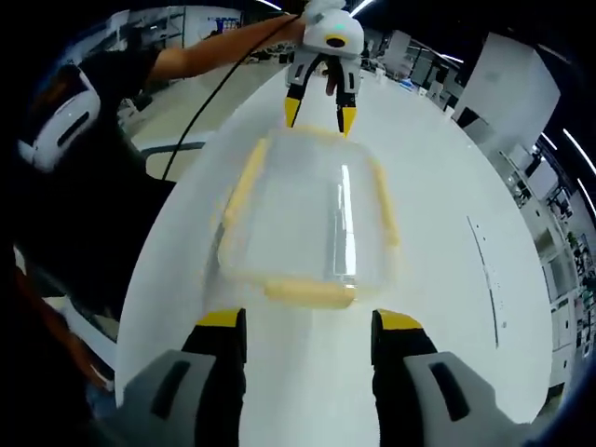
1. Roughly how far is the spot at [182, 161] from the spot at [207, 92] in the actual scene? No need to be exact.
197 cm
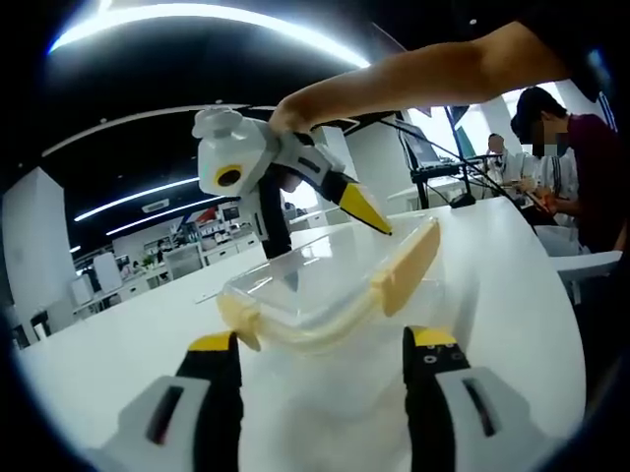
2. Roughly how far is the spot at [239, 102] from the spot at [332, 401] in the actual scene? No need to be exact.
355 cm
